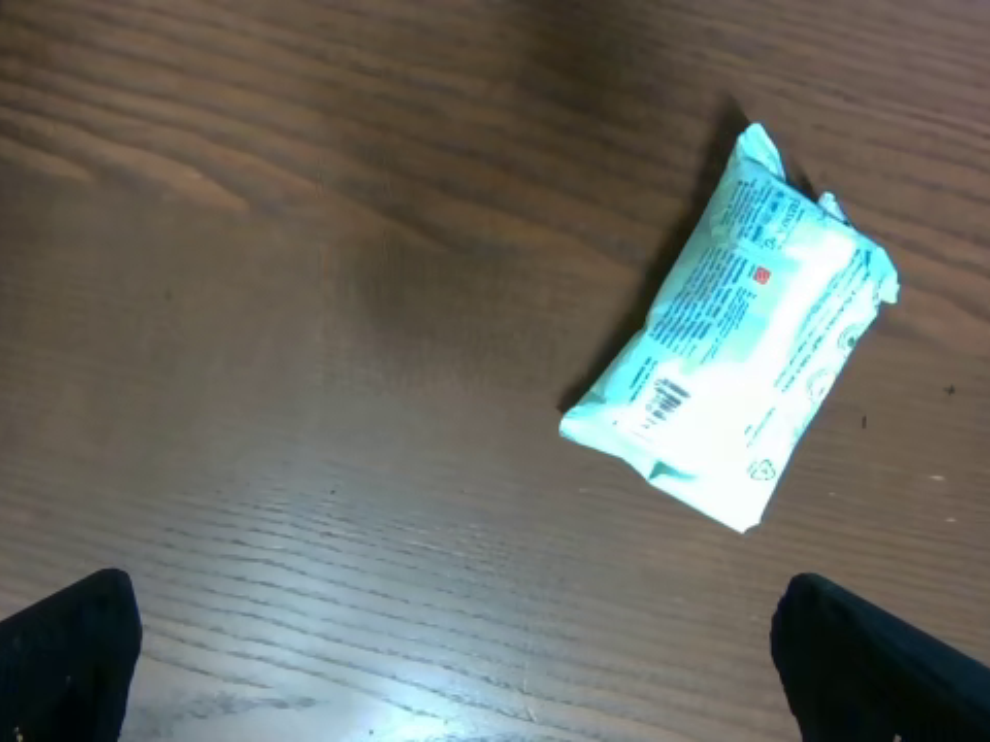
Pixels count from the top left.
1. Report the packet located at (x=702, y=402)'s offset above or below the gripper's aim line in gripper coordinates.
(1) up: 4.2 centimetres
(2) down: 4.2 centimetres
(2) down: 4.2 centimetres
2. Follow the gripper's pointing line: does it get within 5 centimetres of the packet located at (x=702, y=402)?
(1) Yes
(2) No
(2) No
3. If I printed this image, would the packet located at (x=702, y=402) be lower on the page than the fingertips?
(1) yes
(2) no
(2) no
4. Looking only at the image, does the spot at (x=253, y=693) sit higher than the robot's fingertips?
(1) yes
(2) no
(2) no
